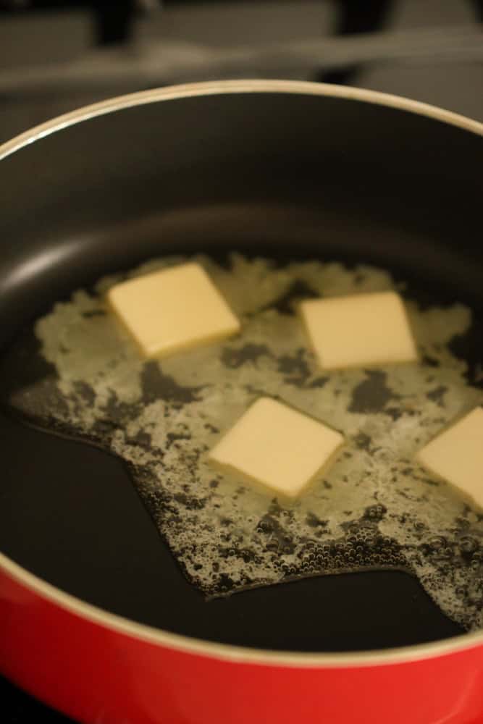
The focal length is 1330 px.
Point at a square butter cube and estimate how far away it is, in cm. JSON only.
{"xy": [277, 447], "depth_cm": 43.1}
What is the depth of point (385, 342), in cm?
46.6
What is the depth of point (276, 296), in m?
0.49
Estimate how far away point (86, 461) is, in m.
0.43
